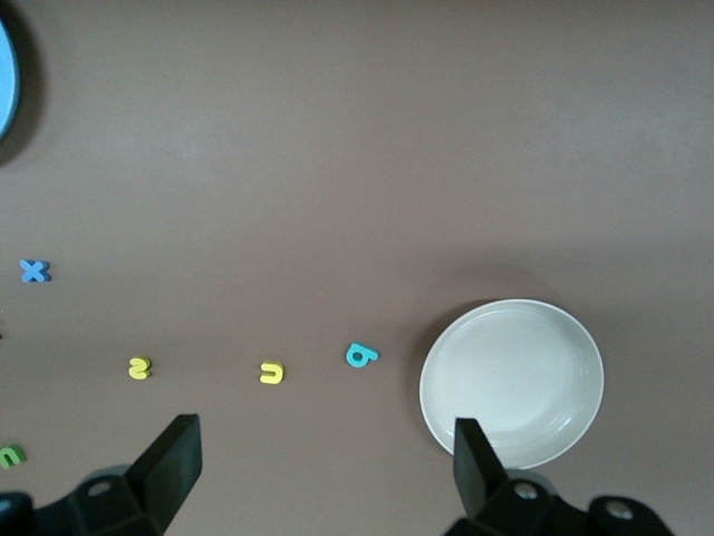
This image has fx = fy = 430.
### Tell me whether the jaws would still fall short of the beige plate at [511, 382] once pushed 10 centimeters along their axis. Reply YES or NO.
YES

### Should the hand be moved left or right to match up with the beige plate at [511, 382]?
right

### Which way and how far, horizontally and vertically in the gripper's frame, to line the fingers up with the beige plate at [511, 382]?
18.3 centimeters to the right / 10.2 centimeters down

